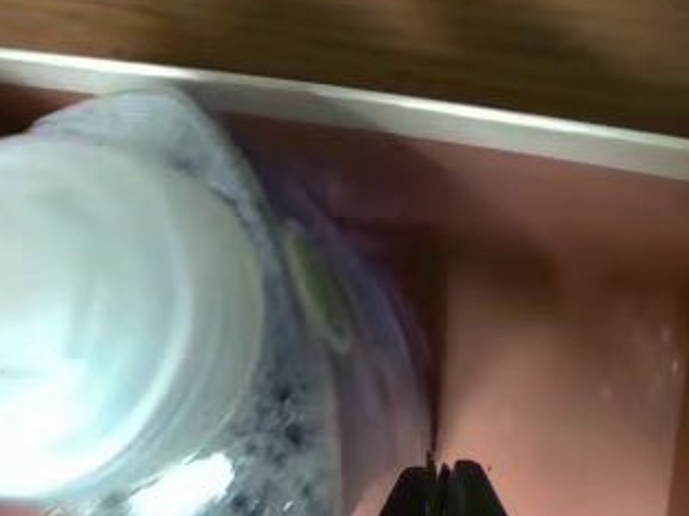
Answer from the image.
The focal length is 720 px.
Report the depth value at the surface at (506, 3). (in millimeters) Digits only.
212

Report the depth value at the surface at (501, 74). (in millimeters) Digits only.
208

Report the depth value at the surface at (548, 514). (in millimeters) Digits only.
179

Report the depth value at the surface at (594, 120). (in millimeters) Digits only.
198

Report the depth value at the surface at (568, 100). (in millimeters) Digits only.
201

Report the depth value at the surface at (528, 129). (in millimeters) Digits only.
116

